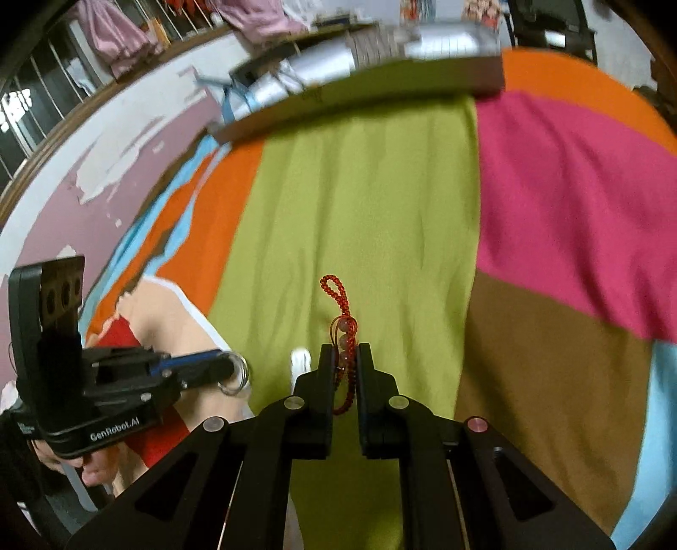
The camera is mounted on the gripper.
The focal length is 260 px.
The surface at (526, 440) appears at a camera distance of 88 millimeters.
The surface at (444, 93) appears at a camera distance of 150 millimeters.
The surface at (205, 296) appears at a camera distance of 205 millimeters.
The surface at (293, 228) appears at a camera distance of 197 millimeters.
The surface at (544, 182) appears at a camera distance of 117 millimeters.
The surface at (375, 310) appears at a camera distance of 160 millimeters.
